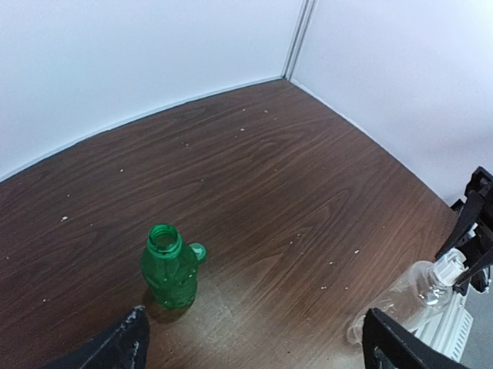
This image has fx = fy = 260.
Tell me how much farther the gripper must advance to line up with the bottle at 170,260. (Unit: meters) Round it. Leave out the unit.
0.11

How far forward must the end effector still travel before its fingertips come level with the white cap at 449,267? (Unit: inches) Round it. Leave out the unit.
4

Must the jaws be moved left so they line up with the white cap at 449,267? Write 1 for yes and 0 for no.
0

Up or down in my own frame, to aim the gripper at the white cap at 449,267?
down

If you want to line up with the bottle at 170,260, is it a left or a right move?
left

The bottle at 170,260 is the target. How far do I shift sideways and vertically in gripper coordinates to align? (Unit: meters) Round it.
left: 0.08, down: 0.06

